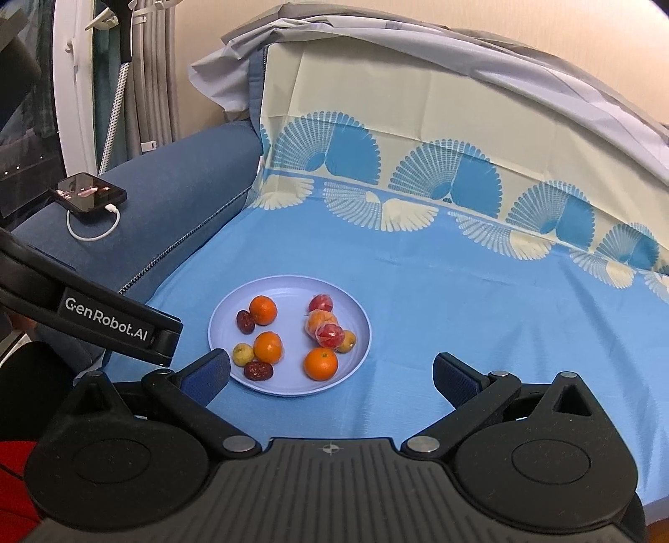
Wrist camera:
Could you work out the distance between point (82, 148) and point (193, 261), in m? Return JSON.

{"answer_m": 0.860}

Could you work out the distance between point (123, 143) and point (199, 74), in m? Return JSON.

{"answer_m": 0.329}

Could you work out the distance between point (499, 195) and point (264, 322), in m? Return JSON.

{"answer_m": 0.605}

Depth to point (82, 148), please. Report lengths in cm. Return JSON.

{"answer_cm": 77.7}

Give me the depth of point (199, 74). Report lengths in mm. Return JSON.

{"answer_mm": 630}

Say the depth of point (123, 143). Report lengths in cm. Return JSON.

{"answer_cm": 73.1}

